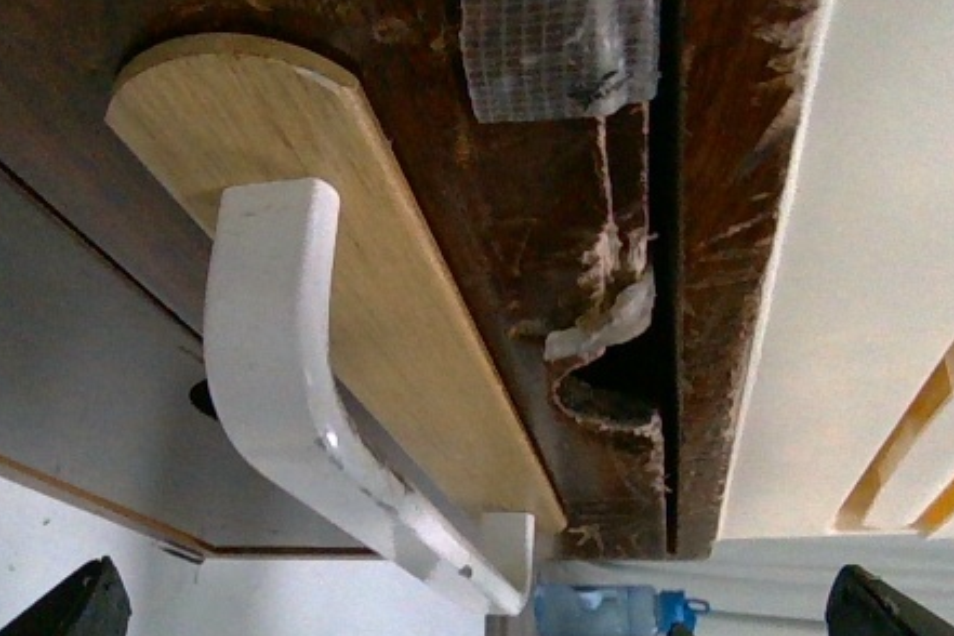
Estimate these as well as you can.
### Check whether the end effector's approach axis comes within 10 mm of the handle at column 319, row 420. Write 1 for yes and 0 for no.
0

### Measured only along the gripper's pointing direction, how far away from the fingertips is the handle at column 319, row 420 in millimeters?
6 mm

